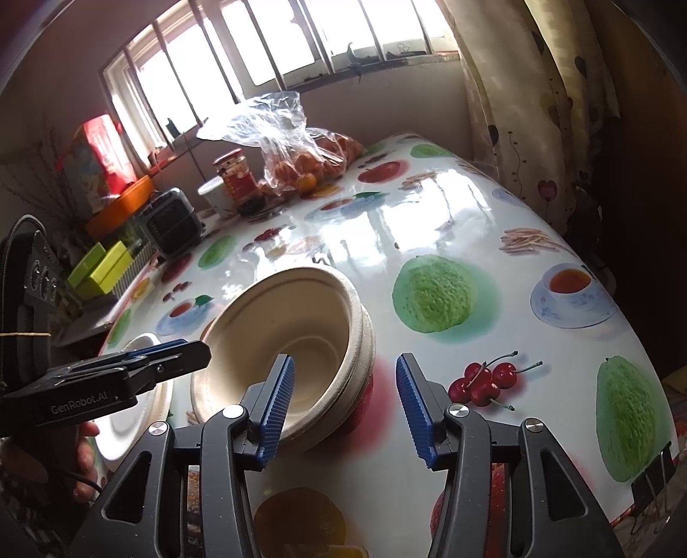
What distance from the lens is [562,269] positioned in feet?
0.567

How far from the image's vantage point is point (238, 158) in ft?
1.442

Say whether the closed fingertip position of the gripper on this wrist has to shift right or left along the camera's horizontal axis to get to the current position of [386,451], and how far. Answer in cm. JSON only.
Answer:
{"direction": "right", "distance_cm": 2.6}

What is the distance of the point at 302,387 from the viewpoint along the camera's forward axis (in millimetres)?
178

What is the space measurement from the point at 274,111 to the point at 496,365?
0.593m

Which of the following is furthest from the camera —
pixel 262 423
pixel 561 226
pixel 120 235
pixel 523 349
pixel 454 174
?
pixel 120 235

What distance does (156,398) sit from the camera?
0.195 metres

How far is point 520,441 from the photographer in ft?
0.199

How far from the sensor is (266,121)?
0.466 meters

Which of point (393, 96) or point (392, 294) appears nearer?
point (392, 294)

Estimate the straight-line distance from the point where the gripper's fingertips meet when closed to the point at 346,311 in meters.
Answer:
0.041

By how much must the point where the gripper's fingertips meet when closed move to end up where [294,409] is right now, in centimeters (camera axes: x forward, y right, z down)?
(3.5, -3.4, 4.3)

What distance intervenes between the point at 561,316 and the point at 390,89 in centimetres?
67.6

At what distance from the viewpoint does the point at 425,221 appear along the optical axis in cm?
29.0

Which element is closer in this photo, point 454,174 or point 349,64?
point 454,174

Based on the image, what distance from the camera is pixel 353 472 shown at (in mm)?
137

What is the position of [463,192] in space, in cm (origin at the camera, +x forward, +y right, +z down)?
(30.4, 15.8, -13.1)

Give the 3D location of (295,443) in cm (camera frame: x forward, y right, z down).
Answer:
(11.1, -2.3, 7.2)

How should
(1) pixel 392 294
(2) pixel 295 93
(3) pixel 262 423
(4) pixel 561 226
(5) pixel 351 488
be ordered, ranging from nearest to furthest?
(3) pixel 262 423
(5) pixel 351 488
(1) pixel 392 294
(4) pixel 561 226
(2) pixel 295 93

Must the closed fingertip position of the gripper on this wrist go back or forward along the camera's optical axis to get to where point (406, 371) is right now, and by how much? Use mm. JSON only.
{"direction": "back", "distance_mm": 26}

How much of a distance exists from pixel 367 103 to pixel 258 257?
1.726ft

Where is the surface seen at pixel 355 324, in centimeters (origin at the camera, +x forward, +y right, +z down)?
(13.3, 0.6, 1.6)

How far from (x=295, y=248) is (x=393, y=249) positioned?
0.136 meters

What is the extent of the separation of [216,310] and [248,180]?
0.297 meters

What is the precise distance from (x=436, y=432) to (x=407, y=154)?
49.8 centimetres

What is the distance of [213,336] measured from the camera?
185 mm

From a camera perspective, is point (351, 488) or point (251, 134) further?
point (251, 134)
